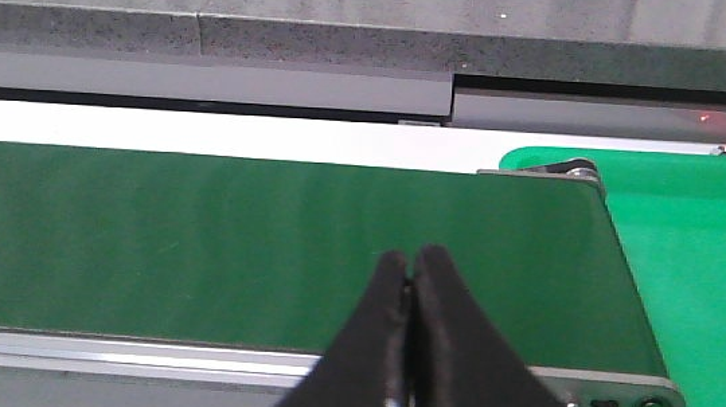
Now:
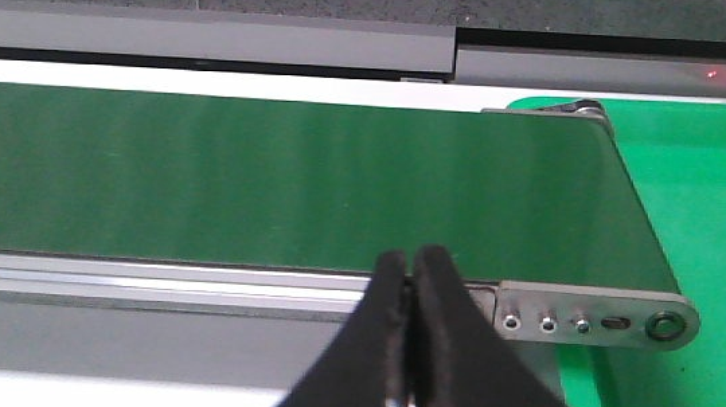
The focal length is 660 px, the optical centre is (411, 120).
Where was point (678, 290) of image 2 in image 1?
[664, 370]
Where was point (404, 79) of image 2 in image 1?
[402, 122]
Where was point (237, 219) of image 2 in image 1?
[238, 294]
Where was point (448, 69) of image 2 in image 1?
[446, 112]
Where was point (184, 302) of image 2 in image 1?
[187, 380]
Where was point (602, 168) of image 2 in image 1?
[594, 236]
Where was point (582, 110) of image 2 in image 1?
[575, 171]
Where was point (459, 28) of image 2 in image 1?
[456, 75]
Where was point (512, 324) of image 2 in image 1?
hidden
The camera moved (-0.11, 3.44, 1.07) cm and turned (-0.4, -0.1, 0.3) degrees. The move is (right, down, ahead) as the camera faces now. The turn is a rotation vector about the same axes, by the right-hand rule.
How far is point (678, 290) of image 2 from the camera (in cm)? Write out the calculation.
Match in image 1: (664, 370)
Lens distortion: small
Without the rotation = (664, 370) rotated by (0.4, 0.1, -0.3) degrees = (666, 364)
Shift in y = 364 − 290 = 74 px
Pixels from centre = 364 − 120 = 244 px
Depth = (focal length × move down − pixels from centre × move ahead) ÷ shift = (660 × 3.44 − 244 × 1.07) ÷ 74 = (2270.4 − 261.08) ÷ 74 = 2009.32 ÷ 74 = 27.2 cm
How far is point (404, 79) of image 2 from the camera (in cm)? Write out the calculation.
Match in image 1: (402, 122)
Lens distortion: small
Without the rotation = (402, 122) rotated by (0.4, 0.1, -0.3) degrees = (403, 117)
Shift in y = 117 − 79 = 38 px
Pixels from centre = 117 − 120 = -3 px
Depth = (focal length × move down − pixels from centre × move ahead) ÷ shift = (660 × 3.44 − (-3) × 1.07) ÷ 38 = (2270.4 − (-3.21)) ÷ 38 = 2273.61 ÷ 38 = 59.8 cm
